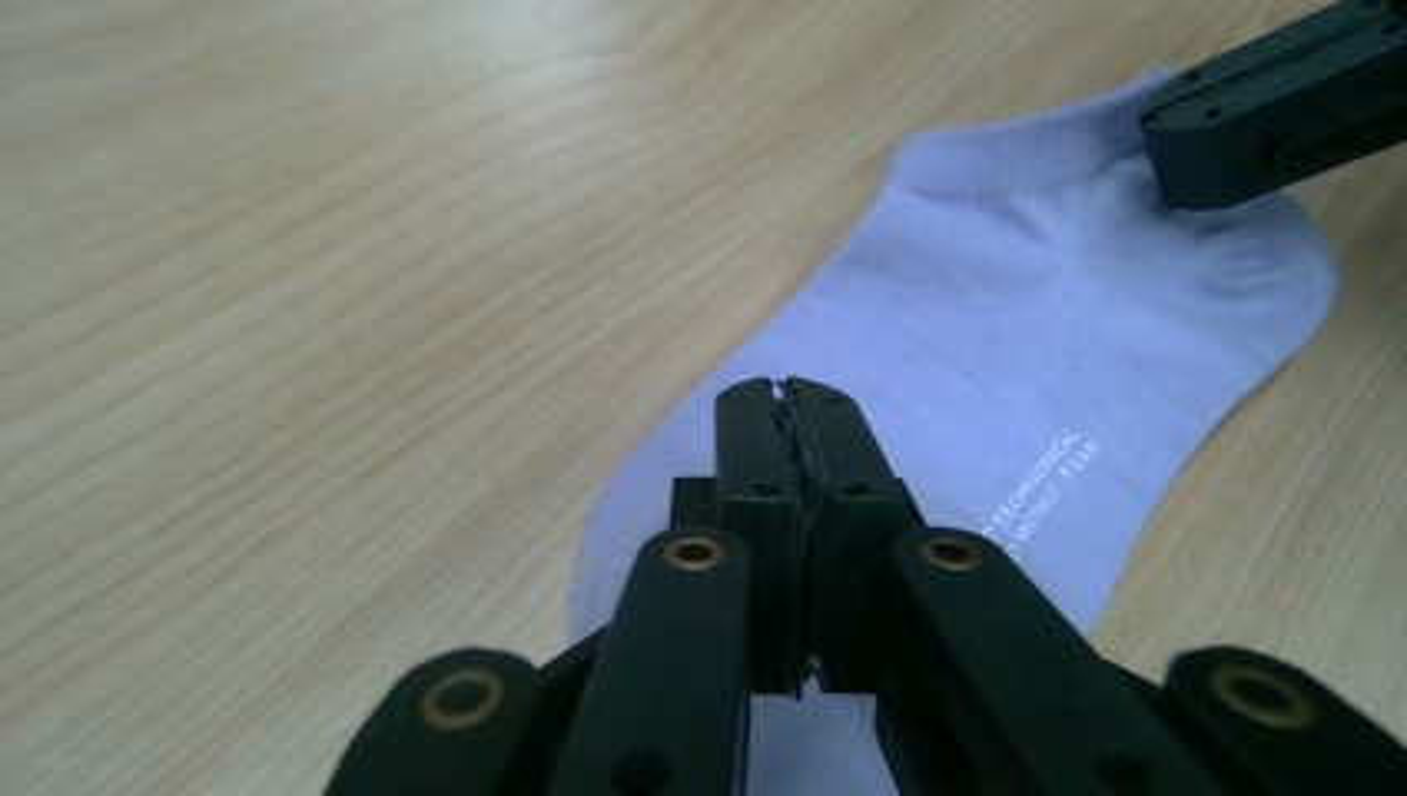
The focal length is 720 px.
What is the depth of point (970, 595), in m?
0.064
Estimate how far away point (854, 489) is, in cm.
7.8
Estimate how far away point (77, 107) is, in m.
0.179
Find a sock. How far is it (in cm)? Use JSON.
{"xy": [1046, 320], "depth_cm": 16.0}
